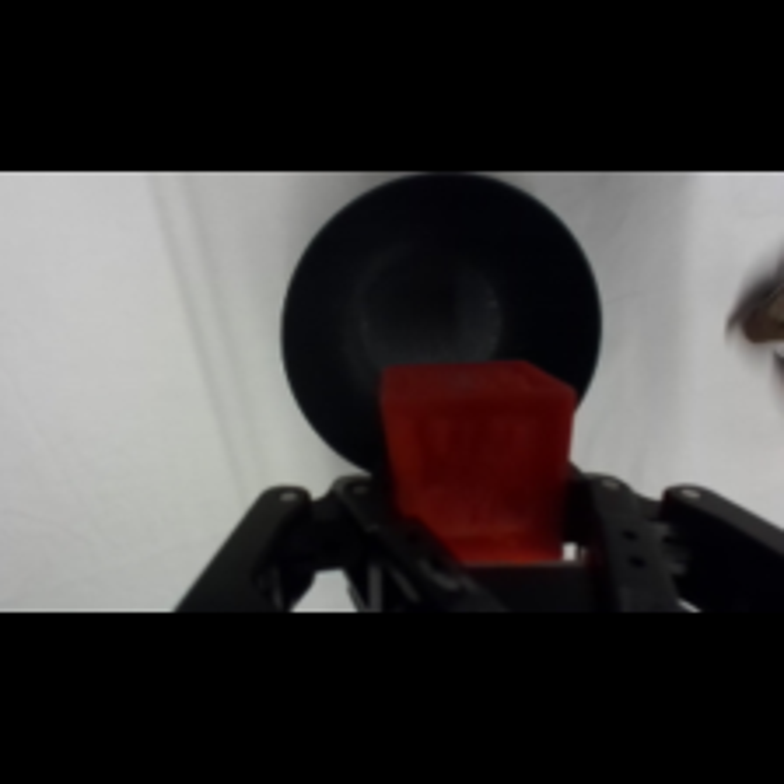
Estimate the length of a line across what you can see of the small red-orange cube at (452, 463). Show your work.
Actual size ≈ 5.3 cm
Opposite edges: (390, 463), (568, 463)
Apparent size = 568 - 390 = 178 px
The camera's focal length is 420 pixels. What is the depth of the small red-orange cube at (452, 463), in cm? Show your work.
Distance from the camera = focal length · actual size / apparent size = 420 · 5.3 / 178 = 12.5 cm
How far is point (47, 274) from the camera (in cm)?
28.8
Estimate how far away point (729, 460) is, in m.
0.317
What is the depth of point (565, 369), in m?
0.245
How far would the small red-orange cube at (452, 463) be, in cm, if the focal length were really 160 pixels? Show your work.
Distance from the camera = focal length · actual size / apparent size = 160 · 5.3 / 178 = 4.8 cm
